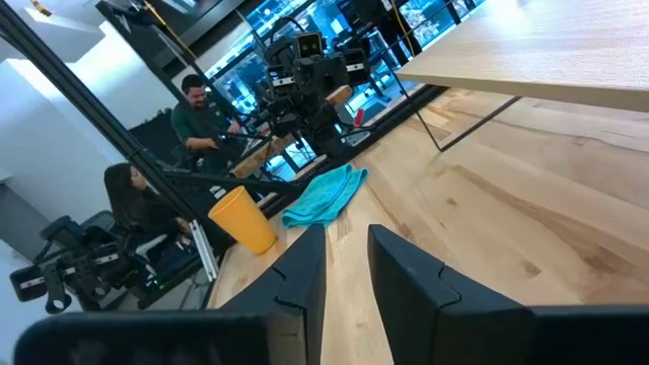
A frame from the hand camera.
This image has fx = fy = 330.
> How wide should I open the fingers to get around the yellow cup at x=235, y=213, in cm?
7.0 centimeters
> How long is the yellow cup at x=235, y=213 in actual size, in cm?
13.3 centimeters
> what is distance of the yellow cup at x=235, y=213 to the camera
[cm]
60.8 centimeters
